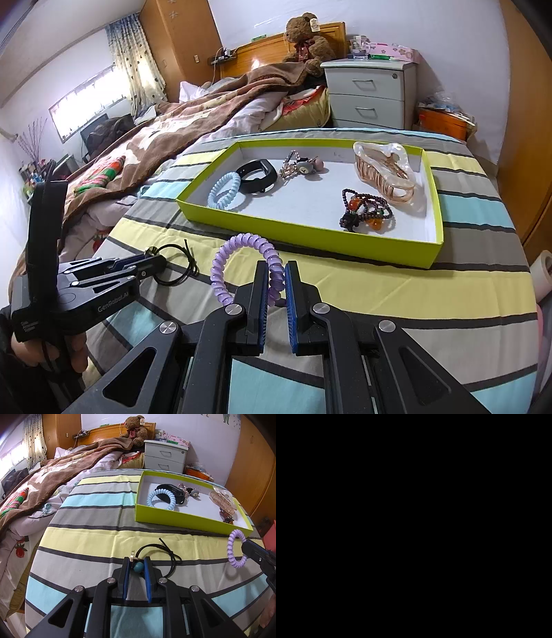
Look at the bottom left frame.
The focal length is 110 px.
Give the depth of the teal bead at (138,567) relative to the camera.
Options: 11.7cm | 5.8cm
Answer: 11.7cm
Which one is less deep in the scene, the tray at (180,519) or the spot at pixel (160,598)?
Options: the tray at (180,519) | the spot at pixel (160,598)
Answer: the spot at pixel (160,598)
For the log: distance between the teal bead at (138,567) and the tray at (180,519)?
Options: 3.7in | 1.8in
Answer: 3.7in
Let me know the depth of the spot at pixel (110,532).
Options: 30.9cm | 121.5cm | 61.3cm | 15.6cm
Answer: 15.6cm
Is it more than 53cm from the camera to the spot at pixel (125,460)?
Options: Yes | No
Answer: Yes
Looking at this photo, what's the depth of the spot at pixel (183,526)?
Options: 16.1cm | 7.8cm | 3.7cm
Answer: 16.1cm
